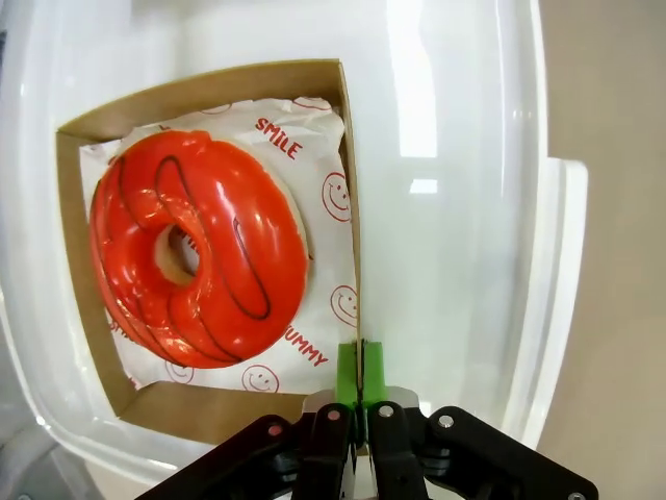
Distance of the red glazed donut at pixel [224, 260] from the lens, in inches?
4.8 inches
Distance of point [148, 95] from the lens, in inches?
5.0 inches
Distance of the cardboard box at pixel [203, 408] from the lens, in inches?
6.4 inches
